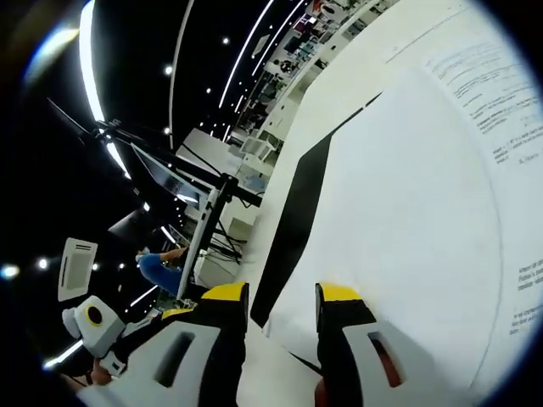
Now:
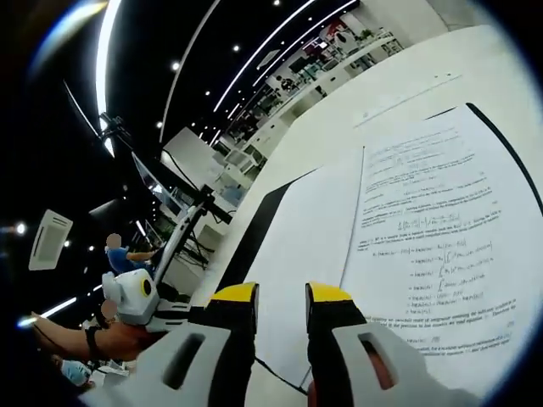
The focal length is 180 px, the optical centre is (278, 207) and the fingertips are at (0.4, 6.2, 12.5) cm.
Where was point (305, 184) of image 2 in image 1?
[354, 123]
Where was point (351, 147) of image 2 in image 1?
[393, 77]
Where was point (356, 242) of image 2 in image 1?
[489, 153]
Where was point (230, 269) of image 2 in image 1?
[273, 256]
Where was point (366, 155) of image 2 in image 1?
[427, 69]
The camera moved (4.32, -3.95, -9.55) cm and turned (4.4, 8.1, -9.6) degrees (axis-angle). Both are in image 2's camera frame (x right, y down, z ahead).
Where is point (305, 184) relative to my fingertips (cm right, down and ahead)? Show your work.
In image 1: (354, 123)
Lens distortion: too large to triangulate
Depth by eye: about 32.6 cm
Right of the camera = (x - centre x) * depth / focal length = (305 - 278) * 32.6 / 180 = 4.9 cm
Down from the camera = (y - centre y) * depth / focal length = (184 - 207) * 32.6 / 180 = -4.2 cm
From the fingertips = (right, down, depth) - fingertips = (4.9, -4.2, 32.6) - (0.4, 6.2, 12.5) = (4.5, -10.4, 20.1) cm
Would the fingertips close on that exact spot? no
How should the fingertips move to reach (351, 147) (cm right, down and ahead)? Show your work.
In image 1: (393, 77)
Lens distortion: too large to triangulate
Depth by eye: about 28.6 cm
Right of the camera: about 12.9 cm
Down from the camera: about -10.7 cm
From the fingertips = (right, down, depth) - fingertips = (12.9, -10.7, 28.6) - (0.4, 6.2, 12.5) = (12.5, -16.9, 16.1) cm
Would the fingertips close on that exact spot? no
